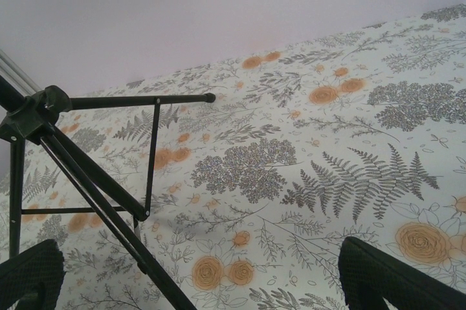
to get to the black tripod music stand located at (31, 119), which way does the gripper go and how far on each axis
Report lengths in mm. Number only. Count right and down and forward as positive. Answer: (-147, -1, +150)
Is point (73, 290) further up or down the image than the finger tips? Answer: down
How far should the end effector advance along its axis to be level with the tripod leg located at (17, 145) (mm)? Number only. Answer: 173
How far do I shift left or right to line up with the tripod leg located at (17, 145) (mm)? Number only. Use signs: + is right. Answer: -183
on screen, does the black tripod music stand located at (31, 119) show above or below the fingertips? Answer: above
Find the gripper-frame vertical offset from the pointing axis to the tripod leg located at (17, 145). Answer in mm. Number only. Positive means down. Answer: +34
